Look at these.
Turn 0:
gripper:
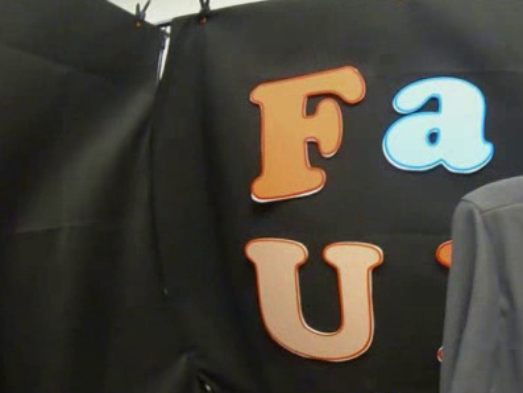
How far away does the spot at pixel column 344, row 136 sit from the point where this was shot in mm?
1022
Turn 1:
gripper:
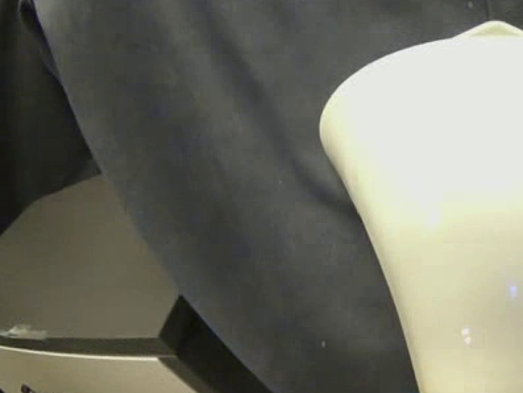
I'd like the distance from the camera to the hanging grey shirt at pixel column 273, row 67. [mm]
162
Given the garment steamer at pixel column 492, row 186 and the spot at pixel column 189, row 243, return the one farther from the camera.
spot at pixel column 189, row 243
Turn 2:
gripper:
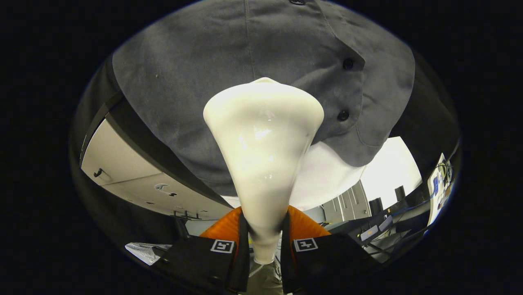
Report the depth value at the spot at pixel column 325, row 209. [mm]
960
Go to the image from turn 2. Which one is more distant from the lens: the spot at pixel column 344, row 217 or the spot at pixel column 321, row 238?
spot at pixel column 344, row 217
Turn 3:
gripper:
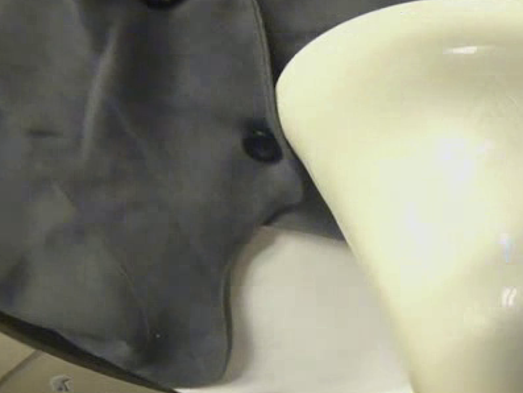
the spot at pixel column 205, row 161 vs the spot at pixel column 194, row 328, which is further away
spot at pixel column 194, row 328
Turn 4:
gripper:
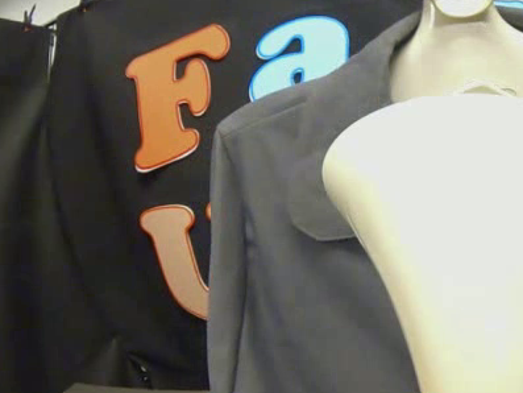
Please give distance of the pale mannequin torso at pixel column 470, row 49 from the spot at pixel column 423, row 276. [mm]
234
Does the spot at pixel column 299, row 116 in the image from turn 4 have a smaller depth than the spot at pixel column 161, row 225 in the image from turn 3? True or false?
false
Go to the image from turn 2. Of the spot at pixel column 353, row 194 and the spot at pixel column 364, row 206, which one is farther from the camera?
spot at pixel column 353, row 194
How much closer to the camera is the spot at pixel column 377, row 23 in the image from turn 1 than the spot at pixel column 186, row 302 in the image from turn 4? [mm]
990
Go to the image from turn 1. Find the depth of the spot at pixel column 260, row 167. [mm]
183
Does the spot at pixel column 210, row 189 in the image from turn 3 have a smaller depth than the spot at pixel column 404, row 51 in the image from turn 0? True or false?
true
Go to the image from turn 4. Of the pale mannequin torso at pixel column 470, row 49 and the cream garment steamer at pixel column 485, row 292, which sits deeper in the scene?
pale mannequin torso
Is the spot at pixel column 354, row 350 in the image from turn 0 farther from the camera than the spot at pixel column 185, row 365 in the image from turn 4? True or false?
false
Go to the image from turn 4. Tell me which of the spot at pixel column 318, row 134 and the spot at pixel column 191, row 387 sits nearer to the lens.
spot at pixel column 318, row 134
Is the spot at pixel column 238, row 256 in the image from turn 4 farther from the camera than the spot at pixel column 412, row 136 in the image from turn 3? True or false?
true
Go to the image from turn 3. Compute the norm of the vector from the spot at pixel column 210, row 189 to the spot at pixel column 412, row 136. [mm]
109
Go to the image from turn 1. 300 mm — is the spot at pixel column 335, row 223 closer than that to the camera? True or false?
true
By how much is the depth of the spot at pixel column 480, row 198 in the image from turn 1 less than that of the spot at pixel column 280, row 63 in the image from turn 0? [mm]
1031
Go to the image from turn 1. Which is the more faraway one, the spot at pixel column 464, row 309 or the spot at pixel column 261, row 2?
spot at pixel column 261, row 2
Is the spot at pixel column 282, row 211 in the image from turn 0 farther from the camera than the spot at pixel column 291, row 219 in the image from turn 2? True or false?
true
